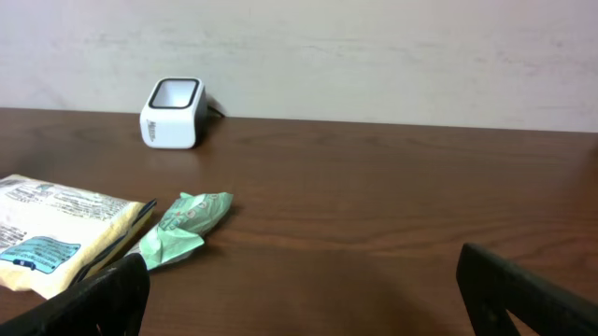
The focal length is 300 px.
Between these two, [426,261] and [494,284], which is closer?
[494,284]

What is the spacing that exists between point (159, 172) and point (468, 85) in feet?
1.757

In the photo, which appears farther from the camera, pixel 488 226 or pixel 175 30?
pixel 175 30

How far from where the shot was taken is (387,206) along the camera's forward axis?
14.76 inches

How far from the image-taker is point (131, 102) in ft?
1.988

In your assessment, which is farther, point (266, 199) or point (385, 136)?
point (385, 136)

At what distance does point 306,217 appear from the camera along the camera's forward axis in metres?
0.355

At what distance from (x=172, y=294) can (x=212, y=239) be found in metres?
0.070

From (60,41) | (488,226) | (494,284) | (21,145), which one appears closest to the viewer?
(494,284)

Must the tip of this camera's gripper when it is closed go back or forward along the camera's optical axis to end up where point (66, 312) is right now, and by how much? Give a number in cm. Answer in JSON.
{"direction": "back", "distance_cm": 3.1}

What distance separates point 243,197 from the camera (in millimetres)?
386

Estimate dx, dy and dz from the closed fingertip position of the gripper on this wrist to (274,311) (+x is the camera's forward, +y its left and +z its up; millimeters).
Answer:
(160, 18, -87)

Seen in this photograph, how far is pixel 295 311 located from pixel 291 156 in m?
0.261

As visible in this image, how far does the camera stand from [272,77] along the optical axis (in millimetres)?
557

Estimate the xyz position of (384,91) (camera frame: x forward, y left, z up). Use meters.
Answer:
(0.553, -0.161, 0.138)

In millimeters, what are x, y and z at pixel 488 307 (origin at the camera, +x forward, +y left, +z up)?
(82, -52, -39)

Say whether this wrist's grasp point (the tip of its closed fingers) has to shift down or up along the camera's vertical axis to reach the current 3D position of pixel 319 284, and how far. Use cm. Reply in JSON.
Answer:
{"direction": "down", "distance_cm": 7.3}

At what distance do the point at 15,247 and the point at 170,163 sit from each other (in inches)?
8.29

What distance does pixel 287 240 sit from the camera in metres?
0.325

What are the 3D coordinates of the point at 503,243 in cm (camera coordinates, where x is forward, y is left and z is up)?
(32.3, -22.3, -8.2)

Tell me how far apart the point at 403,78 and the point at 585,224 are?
32.8 cm

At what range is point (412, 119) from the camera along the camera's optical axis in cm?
57.7

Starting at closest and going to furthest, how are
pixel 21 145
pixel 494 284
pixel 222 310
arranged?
pixel 494 284
pixel 222 310
pixel 21 145

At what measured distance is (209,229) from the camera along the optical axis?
32.8 centimetres

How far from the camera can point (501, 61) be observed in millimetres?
512

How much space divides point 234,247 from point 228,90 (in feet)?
1.164

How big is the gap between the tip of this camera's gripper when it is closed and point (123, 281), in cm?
4.8
